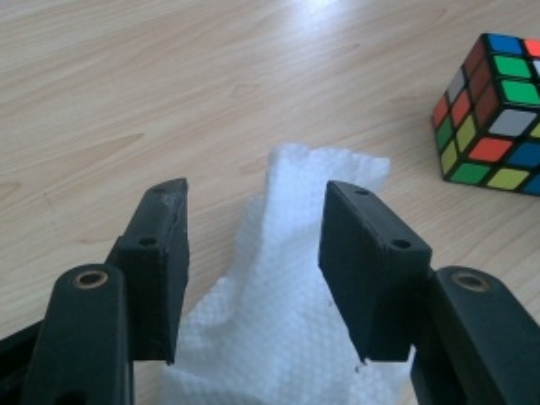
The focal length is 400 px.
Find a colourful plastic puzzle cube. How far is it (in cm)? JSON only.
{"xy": [524, 110], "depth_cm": 17.9}
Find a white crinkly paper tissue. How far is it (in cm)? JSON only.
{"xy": [266, 368], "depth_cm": 15.5}
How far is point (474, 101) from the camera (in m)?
0.203
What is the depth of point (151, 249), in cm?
7.6
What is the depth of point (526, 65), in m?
0.191
